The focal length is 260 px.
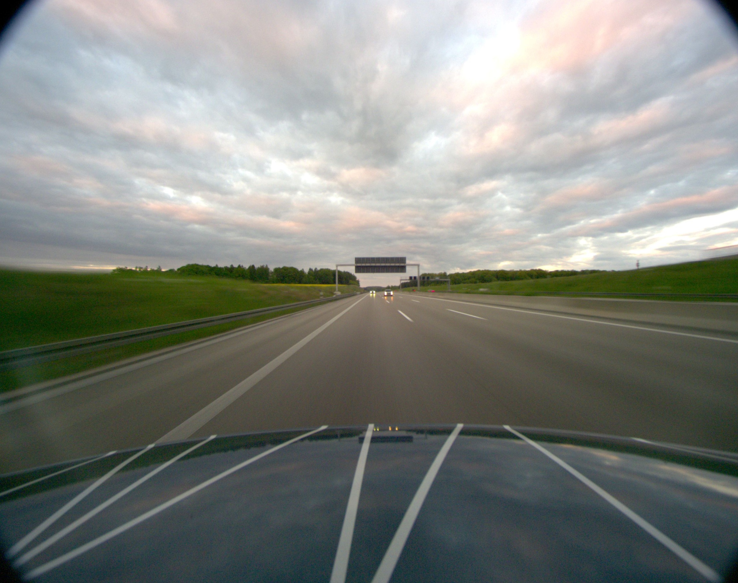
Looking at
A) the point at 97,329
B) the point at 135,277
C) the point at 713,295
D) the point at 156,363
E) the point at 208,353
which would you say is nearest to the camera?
the point at 156,363

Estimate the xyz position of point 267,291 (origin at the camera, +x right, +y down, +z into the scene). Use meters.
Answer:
(-9.24, -0.01, 24.18)

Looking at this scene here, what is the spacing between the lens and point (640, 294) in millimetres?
27370

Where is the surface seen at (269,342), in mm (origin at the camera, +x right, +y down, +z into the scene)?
(-3302, 1700, 8814)

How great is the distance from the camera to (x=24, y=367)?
426 cm

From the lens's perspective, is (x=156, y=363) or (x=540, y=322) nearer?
(x=156, y=363)

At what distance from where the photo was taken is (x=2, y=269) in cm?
912

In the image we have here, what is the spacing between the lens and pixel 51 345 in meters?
6.90

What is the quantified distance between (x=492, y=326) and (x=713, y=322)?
240 inches

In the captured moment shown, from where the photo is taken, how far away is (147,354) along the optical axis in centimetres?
717

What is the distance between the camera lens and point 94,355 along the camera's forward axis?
5.26 meters

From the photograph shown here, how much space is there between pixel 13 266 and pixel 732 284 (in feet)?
158

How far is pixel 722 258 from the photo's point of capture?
1118 inches

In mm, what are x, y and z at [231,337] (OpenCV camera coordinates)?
(-5225, 1750, 10052)

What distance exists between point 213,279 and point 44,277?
9.28 meters

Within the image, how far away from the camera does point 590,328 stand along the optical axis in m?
9.87

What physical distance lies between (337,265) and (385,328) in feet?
185

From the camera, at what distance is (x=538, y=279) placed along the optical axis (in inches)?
2244

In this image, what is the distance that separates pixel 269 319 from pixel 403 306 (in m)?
12.4

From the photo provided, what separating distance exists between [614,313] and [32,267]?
24448 millimetres

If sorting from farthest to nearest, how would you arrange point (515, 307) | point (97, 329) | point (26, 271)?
1. point (515, 307)
2. point (26, 271)
3. point (97, 329)

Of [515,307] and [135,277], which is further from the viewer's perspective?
[515,307]

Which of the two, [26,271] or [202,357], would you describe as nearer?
[202,357]
